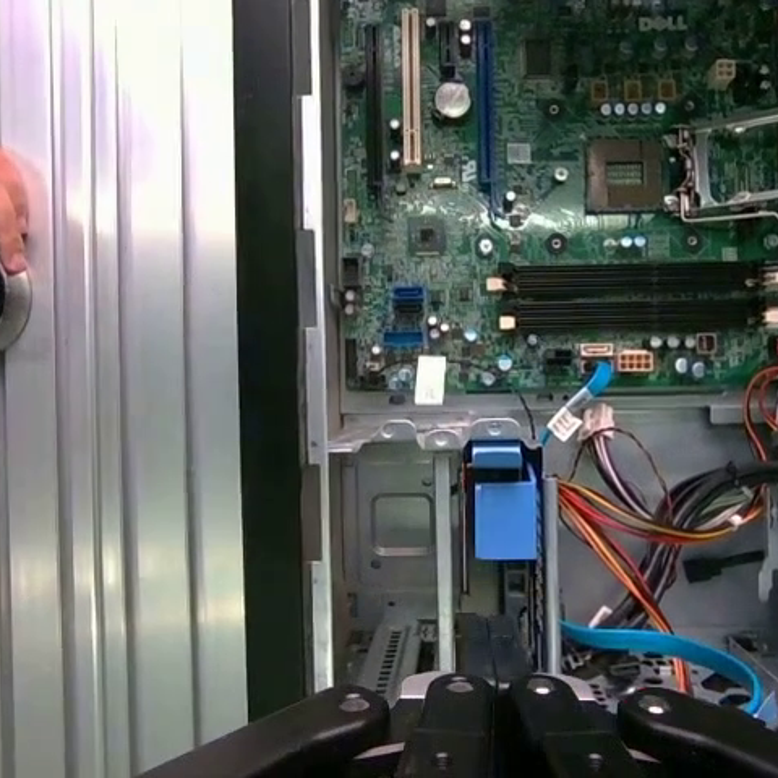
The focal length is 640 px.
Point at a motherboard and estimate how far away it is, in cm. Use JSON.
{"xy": [551, 174], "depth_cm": 35.5}
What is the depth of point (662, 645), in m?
0.25
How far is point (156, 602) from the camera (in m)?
0.39
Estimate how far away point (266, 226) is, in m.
0.20
